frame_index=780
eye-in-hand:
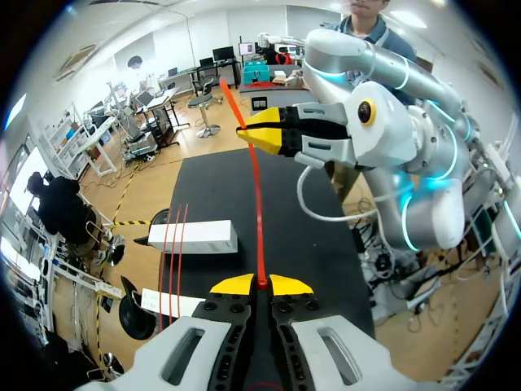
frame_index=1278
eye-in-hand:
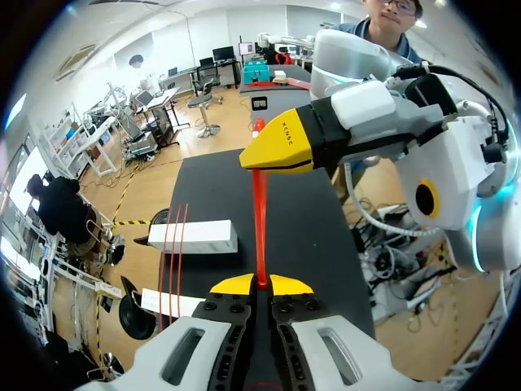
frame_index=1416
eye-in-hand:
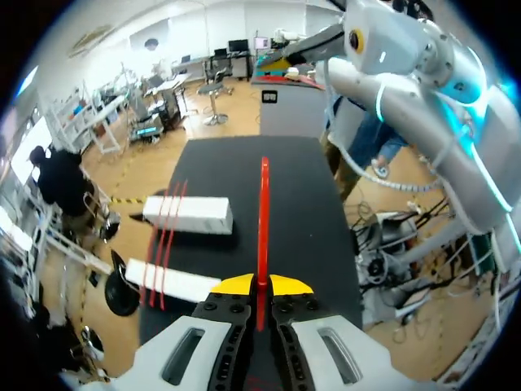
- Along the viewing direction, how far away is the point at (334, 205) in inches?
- Around 23.6 inches.
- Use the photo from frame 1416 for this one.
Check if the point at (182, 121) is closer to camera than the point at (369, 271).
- No.
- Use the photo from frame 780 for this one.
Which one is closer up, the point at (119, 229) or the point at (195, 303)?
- The point at (195, 303) is closest.
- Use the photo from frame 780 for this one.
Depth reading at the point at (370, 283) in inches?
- The camera is 38.7 inches from the point at (370, 283).
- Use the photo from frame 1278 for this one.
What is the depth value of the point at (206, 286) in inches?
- It's roughly 18.5 inches from the lens.
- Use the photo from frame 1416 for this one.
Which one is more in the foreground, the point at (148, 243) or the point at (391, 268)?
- Pretty sure it's the point at (391, 268).
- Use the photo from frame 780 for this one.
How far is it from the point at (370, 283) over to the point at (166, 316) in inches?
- Around 49.3 inches.
